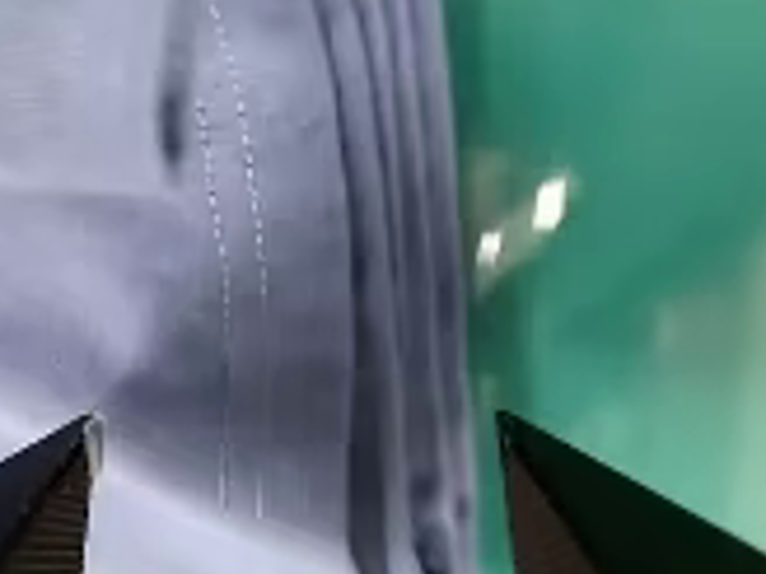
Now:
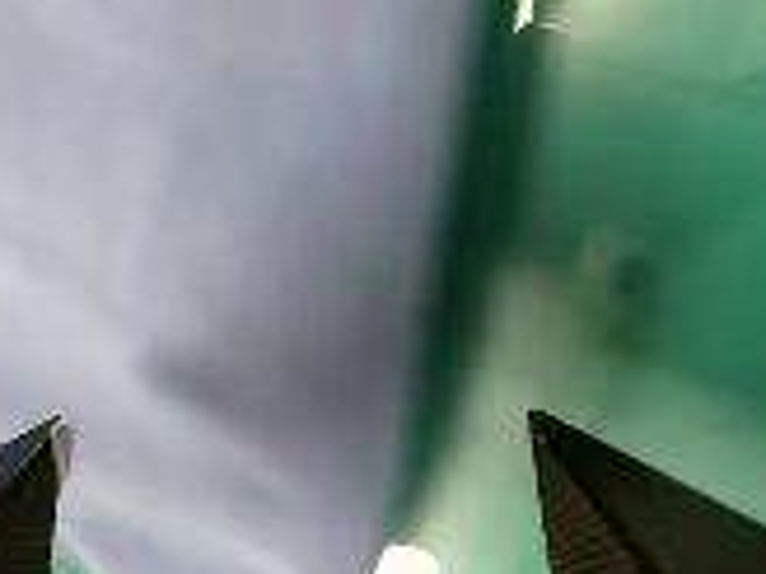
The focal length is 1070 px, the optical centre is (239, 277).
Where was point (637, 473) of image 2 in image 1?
on the gripper
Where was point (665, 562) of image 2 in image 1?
on the gripper
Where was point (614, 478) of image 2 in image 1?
on the gripper
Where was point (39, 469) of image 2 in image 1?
on the gripper
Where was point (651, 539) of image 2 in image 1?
on the gripper
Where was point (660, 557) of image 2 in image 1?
on the gripper
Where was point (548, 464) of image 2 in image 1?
on the gripper
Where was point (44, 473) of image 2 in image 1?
on the gripper
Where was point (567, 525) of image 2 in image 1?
on the gripper
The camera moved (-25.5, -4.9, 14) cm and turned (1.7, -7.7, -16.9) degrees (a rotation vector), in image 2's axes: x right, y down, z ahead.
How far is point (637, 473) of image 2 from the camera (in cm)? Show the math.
Same point in image 1: it moves with the camera, so can't triangulate
Depth by eye ≈ 14.2 cm
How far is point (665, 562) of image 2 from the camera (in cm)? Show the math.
Same point in image 1: it moves with the camera, so can't triangulate
Depth by eye ≈ 12.7 cm
